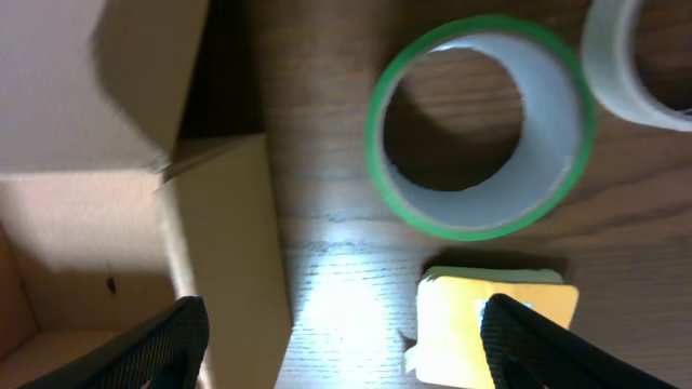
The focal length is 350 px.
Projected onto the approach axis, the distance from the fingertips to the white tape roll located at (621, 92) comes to 91 millimeters.
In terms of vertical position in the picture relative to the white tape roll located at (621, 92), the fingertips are further down.
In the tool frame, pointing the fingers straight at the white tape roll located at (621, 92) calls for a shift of 126 millimeters to the right and 47 millimeters up.
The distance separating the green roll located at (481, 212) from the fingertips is 98 millimeters.
